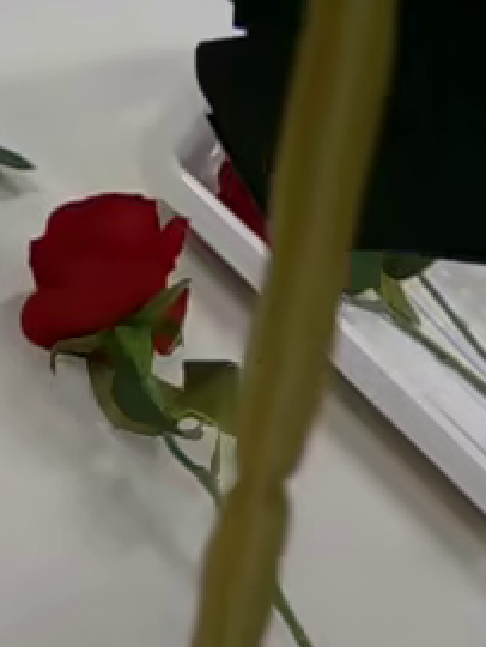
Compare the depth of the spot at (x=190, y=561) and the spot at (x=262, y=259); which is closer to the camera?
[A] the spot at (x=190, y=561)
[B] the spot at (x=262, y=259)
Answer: [A] the spot at (x=190, y=561)
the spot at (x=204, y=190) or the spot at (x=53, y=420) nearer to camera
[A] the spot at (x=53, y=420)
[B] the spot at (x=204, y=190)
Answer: [A] the spot at (x=53, y=420)
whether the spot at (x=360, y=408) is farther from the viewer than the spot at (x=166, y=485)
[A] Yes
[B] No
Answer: [A] Yes
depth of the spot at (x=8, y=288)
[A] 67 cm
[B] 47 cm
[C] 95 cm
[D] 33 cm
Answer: [B] 47 cm
